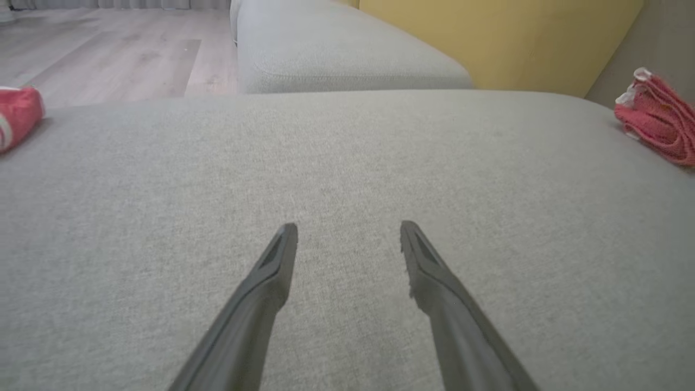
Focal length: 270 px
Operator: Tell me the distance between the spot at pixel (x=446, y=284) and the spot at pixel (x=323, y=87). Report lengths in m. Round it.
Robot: ~0.56 m.
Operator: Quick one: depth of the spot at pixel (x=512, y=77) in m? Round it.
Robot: ~0.64 m.
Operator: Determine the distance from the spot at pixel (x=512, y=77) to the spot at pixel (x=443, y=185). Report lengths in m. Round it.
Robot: ~0.62 m.
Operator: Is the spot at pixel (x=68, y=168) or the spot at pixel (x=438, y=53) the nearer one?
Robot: The spot at pixel (x=68, y=168).
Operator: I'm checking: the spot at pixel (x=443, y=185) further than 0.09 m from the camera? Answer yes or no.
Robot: Yes.
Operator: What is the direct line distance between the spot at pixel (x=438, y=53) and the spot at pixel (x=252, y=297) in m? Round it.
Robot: ~0.85 m.
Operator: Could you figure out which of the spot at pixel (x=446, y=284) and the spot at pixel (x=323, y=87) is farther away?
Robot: The spot at pixel (x=323, y=87).
